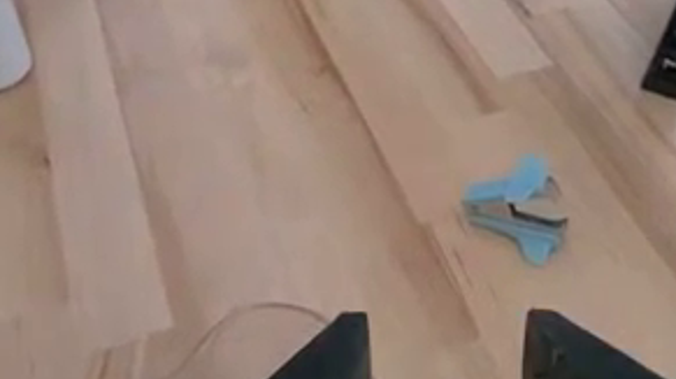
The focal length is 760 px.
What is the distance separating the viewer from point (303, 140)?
459 mm

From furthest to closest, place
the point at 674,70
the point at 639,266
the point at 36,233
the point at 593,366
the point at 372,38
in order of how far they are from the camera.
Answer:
the point at 372,38
the point at 674,70
the point at 36,233
the point at 639,266
the point at 593,366

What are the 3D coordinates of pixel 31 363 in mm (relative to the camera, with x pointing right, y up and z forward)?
(-147, -84, 369)

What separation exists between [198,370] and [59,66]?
0.836ft

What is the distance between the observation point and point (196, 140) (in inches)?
18.21

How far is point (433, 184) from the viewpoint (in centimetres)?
43.1

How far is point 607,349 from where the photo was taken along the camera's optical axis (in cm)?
8.8

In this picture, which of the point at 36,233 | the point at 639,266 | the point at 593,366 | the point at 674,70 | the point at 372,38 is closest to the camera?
the point at 593,366

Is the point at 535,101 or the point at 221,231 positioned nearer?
the point at 221,231

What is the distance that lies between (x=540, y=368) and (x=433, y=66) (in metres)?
0.420

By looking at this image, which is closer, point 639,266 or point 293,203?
point 639,266

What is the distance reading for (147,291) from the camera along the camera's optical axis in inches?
15.45

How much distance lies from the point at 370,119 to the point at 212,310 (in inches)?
6.19

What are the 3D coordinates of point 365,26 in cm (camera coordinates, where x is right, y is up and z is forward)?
(2.0, 11.2, 52.7)

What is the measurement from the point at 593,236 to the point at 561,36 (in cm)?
17.2

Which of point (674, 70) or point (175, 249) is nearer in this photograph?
point (175, 249)

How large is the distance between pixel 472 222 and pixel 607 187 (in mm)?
84

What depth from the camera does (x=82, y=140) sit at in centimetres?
46.6

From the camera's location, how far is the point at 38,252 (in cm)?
41.2

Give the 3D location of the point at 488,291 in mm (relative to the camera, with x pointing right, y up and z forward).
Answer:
(78, -53, 384)

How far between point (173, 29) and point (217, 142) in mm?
117

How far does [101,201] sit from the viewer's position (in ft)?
1.423

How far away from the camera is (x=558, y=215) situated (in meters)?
0.394
